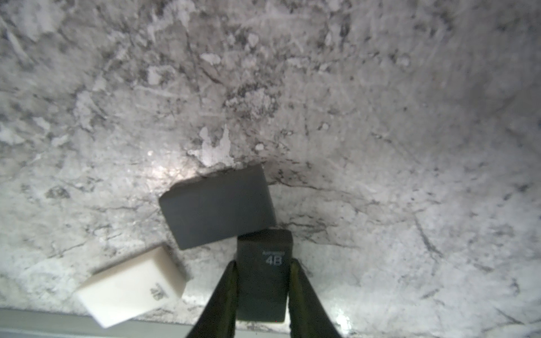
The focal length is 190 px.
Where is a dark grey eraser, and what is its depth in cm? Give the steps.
Pixel: (213, 209)
Edges: (209, 177), (224, 238)
Size in pixels = sqrt((224 - 209)^2 + (238 - 177)^2) = 63 px
Actual size: about 2.5 cm
Distance from the camera = focal length * actual size / size in pixels = 190 * 2.5 / 63 = 7.5 cm
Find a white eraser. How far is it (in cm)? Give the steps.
Pixel: (130, 289)
Edges: (86, 308), (178, 269)
Size in pixels = sqrt((178 - 86)^2 + (308 - 269)^2) = 100 px
Actual size: about 4.7 cm
Distance from the camera = focal length * actual size / size in pixels = 190 * 4.7 / 100 = 8.9 cm
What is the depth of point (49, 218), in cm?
9.0
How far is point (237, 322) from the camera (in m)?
0.109
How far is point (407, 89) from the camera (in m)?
0.075
